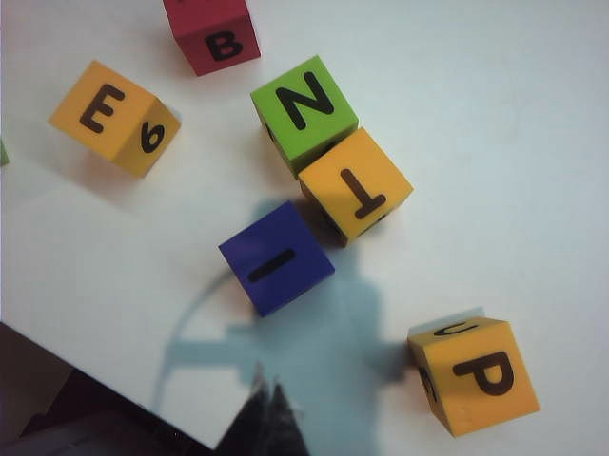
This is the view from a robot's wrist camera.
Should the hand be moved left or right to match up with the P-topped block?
Right
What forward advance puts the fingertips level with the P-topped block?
10.1 cm
